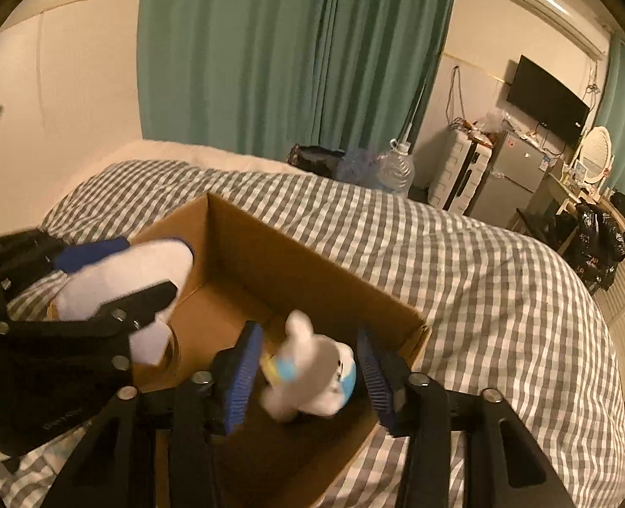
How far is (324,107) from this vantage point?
1.94m

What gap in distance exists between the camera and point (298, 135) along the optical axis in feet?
6.46

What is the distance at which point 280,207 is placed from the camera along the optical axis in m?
0.37

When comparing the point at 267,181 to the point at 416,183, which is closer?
the point at 267,181

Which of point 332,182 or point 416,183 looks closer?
point 332,182

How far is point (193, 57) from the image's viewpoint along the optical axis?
0.74m

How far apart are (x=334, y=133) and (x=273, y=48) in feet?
3.41

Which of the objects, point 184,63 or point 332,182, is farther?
point 184,63

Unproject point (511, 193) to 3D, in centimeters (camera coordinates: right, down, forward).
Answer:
(137.2, -43.0, 137.8)

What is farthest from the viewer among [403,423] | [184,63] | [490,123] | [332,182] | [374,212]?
[490,123]

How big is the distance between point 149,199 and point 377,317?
385mm

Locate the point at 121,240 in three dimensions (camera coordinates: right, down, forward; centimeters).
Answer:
(-12.9, -1.0, 14.2)

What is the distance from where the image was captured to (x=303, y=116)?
1.90 metres

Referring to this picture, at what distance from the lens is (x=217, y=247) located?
0.26 metres

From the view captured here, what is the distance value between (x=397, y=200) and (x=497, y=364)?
29.1 centimetres

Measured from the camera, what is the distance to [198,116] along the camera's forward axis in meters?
0.95

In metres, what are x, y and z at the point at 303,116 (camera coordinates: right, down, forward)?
(-0.074, -1.112, 1.887)

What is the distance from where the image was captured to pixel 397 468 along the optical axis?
5.68 inches

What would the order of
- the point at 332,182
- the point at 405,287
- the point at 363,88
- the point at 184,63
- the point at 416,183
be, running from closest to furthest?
the point at 405,287, the point at 332,182, the point at 184,63, the point at 363,88, the point at 416,183

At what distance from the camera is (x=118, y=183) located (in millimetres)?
368

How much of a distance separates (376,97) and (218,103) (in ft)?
4.30

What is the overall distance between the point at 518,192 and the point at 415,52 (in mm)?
1274

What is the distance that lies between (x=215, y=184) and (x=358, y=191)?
0.23 m
